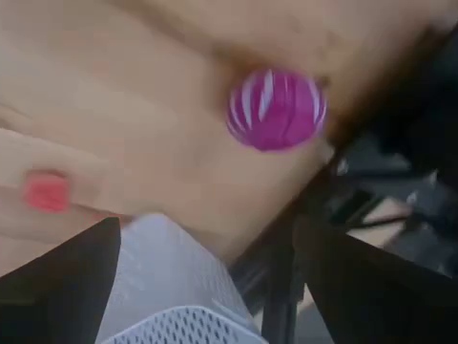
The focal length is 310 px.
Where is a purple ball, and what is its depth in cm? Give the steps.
Pixel: (277, 101)
Edges: (229, 104), (324, 117)
Size in pixels = √((324 - 229)² + (117 - 104)²) = 96 px
Real size ≈ 5.6 cm
Distance = focal length · real size / size in pixels = 310 · 5.6 / 96 = 18.1 cm
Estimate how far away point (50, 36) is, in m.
0.148
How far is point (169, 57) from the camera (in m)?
0.171
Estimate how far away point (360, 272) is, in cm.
7.4
